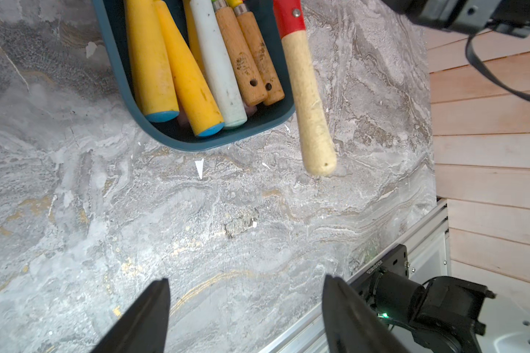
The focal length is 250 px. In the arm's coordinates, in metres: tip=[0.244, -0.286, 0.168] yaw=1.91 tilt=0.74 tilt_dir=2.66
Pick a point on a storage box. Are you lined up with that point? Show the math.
Storage box: at (108, 37)
Spot straight below the gripper: (152, 208)
Error right in the picture ~ -0.041 m
Error up in the picture ~ 0.112 m
Picture right, in the arm's axes = (cos(yaw), sin(yaw)) = (cos(1.91), sin(1.91)) = (-0.333, 0.943)
Picture up, in the arm's axes = (-sin(yaw), cos(yaw)) = (-0.943, -0.333)
Move = error right * picture right + error up * picture up = -0.041 * (-0.333, 0.943) + 0.112 * (-0.943, -0.333) = (-0.092, -0.076) m
New position = tip + move = (0.244, -0.286) + (-0.092, -0.076) = (0.152, -0.362) m
Distance to move = sqrt((-0.092)**2 + (-0.076)**2) = 0.119 m
Lined up (within 0.02 m)? 0.119 >= 0.02, so no
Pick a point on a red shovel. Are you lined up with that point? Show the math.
Red shovel: at (310, 101)
Spot straight below the gripper: (152, 208)
Error right in the picture ~ 0.053 m
Error up in the picture ~ 0.076 m
Picture right, in the arm's axes = (cos(yaw), sin(yaw)) = (cos(1.91), sin(1.91)) = (-0.333, 0.943)
Picture up, in the arm's axes = (-sin(yaw), cos(yaw)) = (-0.943, -0.333)
Move = error right * picture right + error up * picture up = 0.053 * (-0.333, 0.943) + 0.076 * (-0.943, -0.333) = (-0.089, 0.025) m
New position = tip + move = (0.244, -0.286) + (-0.089, 0.025) = (0.155, -0.261) m
Distance to move = sqrt((-0.089)**2 + 0.025**2) = 0.092 m
Lined up (within 0.02 m)? 0.092 >= 0.02, so no
